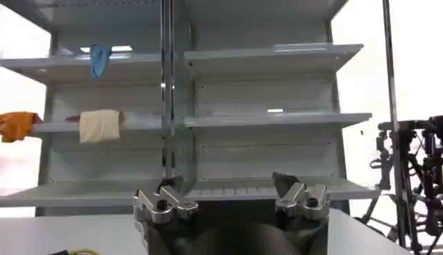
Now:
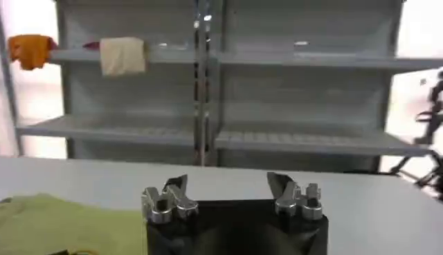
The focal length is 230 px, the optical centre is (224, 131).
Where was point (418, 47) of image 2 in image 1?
[356, 106]
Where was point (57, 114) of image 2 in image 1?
[31, 186]
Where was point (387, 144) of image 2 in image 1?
[345, 189]
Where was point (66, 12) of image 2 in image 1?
[55, 94]
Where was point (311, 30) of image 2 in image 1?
[267, 97]
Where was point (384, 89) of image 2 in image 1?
[338, 141]
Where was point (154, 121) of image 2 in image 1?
[128, 185]
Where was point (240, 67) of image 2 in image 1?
[209, 131]
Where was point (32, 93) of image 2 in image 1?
[9, 167]
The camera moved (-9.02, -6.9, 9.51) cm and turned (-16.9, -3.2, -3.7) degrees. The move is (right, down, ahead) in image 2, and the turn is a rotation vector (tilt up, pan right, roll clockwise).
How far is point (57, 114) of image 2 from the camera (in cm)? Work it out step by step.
Same point in image 1: (31, 186)
Lens distortion: small
Without the rotation = (31, 186) rotated by (16.9, 3.2, 3.7) degrees = (54, 105)
Disparity in y = 105 - 114 = -9 px, too small to triangulate
Depth by eye ≈ 165.5 cm
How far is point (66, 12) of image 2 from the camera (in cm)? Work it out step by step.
Same point in image 1: (55, 94)
Lens distortion: small
Without the rotation = (55, 94) rotated by (16.9, 3.2, 3.7) degrees = (63, 10)
Disparity in x = 63 - 66 = -3 px, too small to triangulate
Depth by eye ≈ 134.9 cm
